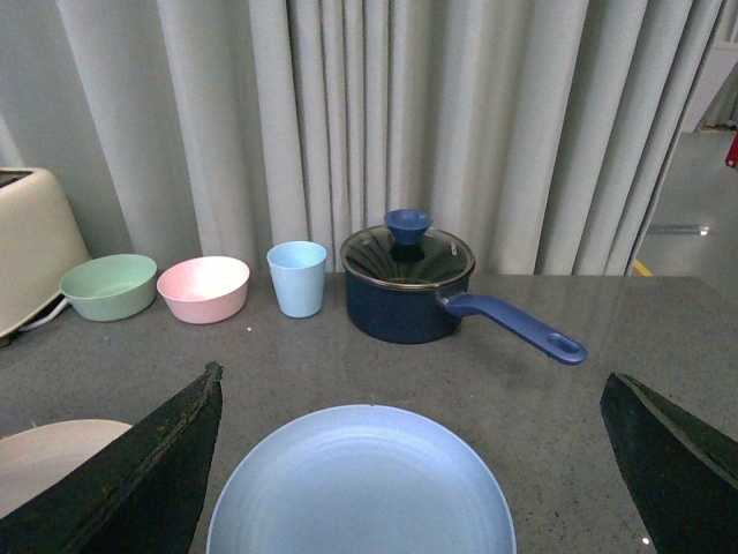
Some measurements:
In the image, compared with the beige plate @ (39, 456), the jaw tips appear higher.
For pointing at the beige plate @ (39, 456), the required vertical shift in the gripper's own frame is down.
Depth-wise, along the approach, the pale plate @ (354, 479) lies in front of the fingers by 182 millimeters.
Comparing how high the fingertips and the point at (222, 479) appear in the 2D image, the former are higher.
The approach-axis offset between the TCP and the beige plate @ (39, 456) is 191 millimeters.
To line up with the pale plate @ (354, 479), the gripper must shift left.
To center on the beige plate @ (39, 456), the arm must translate left.
